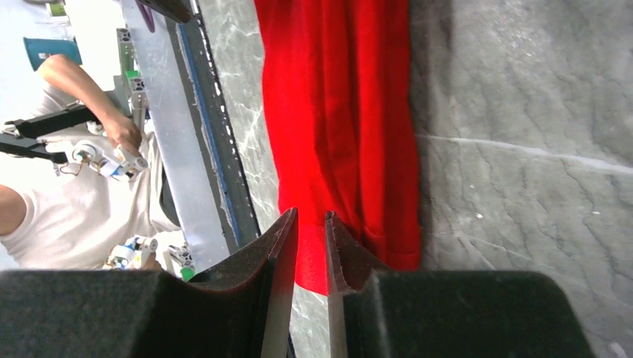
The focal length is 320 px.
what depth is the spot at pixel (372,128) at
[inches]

4.5

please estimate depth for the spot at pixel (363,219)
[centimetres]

13.0

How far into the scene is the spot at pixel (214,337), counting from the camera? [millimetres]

48

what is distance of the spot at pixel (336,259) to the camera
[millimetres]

88

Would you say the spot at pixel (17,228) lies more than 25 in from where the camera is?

yes

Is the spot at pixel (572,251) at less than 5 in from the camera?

yes

